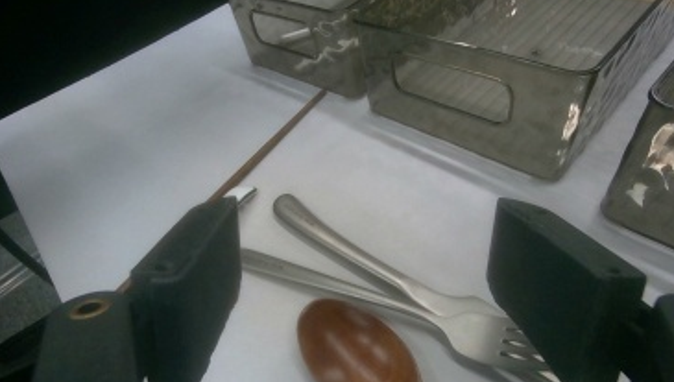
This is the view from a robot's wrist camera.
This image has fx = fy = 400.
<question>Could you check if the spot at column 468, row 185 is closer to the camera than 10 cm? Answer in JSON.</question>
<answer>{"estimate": false}</answer>
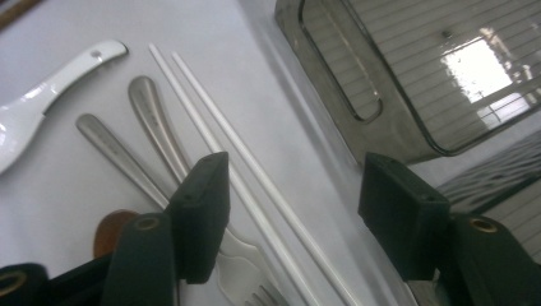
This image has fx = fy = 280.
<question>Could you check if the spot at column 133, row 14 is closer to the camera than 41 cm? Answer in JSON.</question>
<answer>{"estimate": true}</answer>
